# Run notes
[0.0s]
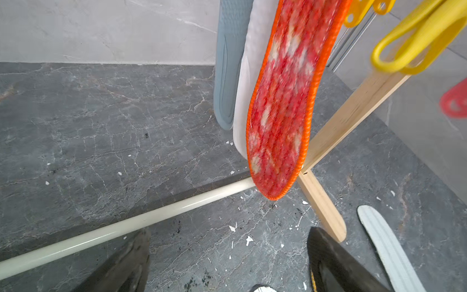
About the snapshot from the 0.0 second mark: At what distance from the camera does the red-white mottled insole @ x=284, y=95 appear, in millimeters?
162 millimeters

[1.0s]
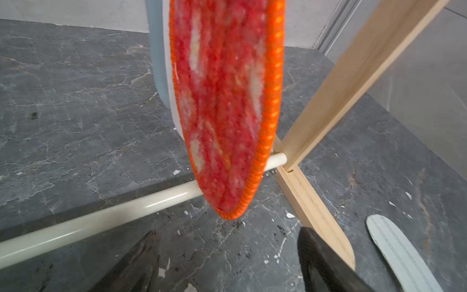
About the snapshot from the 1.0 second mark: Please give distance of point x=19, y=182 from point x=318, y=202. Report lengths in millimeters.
260 millimeters

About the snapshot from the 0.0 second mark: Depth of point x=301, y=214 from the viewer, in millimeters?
282 millimeters

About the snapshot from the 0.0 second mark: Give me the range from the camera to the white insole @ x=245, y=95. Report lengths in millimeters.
203 millimeters

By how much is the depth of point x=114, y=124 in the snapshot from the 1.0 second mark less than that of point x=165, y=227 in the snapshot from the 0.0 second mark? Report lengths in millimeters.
30 millimeters

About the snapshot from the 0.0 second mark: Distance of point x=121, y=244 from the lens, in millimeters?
201 millimeters

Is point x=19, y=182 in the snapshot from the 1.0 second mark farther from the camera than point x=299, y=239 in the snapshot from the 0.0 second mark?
nope

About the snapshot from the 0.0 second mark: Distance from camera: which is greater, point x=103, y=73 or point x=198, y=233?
point x=103, y=73

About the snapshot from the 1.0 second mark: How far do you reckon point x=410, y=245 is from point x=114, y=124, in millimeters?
345 millimeters

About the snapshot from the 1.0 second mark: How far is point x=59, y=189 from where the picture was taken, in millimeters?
144 millimeters

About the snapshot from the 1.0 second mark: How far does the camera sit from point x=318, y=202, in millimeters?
198 millimeters

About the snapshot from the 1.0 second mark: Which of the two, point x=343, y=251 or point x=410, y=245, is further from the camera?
point x=410, y=245

